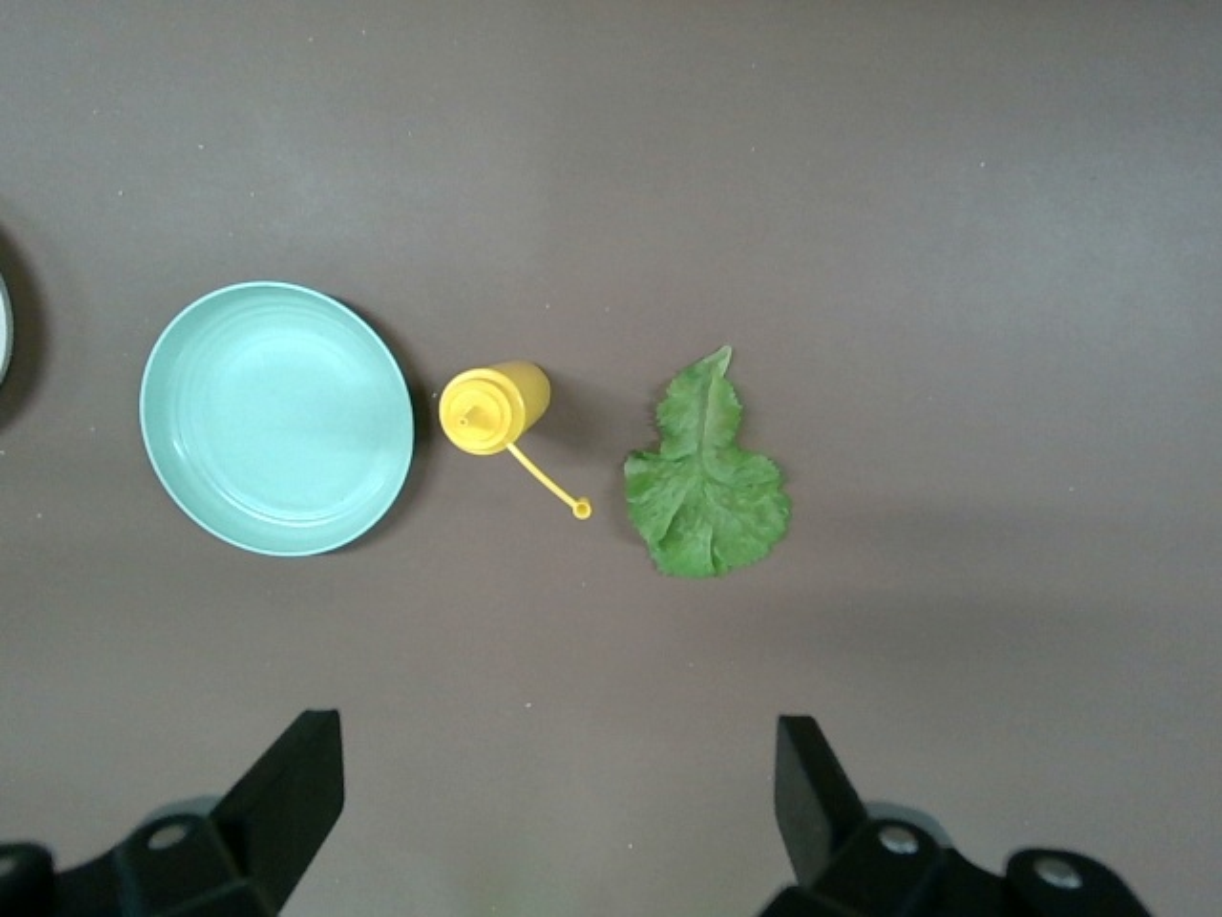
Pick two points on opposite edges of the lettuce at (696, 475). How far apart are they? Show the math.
Physical span ≈ 14.3 cm
Endpoints: (664, 394), (734, 570)
Apparent span = √((734 − 664)² + (570 − 394)²) = 189 px
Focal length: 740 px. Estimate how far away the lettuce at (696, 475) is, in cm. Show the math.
Depth = focal length × physical span / apparent span = 740 × 14.3 / 189 = 56.0 cm
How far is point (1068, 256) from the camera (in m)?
0.51
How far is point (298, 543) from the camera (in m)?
0.55
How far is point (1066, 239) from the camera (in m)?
0.51
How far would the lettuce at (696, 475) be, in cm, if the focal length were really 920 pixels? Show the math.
Depth = focal length × physical span / apparent span = 920 × 14.3 / 189 = 69.6 cm
